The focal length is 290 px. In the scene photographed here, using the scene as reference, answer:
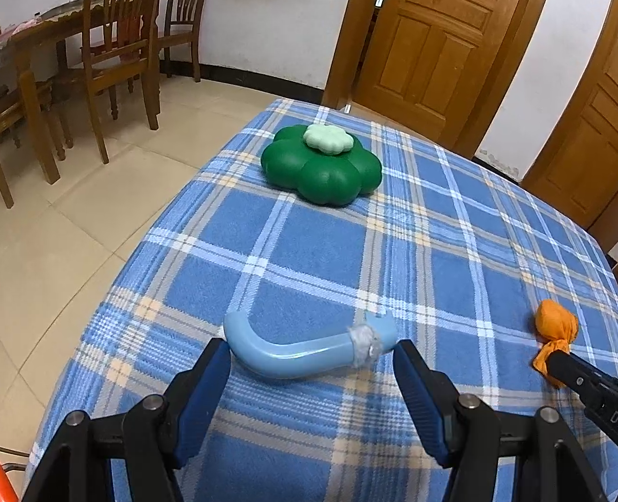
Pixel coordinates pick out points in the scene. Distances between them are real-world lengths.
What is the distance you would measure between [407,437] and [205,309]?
4.77 inches

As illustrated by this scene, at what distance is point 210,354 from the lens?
9.9cm

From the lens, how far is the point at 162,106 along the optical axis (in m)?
1.491

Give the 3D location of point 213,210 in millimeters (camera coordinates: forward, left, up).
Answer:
(190, 64, 28)

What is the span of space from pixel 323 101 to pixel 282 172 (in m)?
1.750

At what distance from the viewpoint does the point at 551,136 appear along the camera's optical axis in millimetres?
1162

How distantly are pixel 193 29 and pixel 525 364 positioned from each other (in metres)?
2.252

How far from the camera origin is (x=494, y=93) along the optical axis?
119.9 cm

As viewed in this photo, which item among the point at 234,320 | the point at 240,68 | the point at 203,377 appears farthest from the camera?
the point at 240,68

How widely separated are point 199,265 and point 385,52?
6.604 feet

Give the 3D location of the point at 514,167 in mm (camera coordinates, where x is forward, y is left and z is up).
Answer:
(1411, -1237, 526)

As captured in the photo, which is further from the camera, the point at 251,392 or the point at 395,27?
the point at 395,27

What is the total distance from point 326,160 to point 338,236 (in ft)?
0.186

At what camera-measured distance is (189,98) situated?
160.2 centimetres

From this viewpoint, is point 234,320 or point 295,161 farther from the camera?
point 295,161

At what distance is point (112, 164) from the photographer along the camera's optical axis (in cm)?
108.2

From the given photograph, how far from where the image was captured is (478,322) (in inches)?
6.60

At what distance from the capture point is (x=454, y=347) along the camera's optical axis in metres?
0.153

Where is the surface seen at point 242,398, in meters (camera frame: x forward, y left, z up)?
(0.118, 0.030, -0.066)

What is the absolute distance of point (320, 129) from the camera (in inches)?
8.37

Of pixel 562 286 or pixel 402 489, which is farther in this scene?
pixel 562 286

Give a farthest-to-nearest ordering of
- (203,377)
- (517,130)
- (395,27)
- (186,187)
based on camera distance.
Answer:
(395,27) > (517,130) > (186,187) > (203,377)

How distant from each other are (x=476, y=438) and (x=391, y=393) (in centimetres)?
7.9
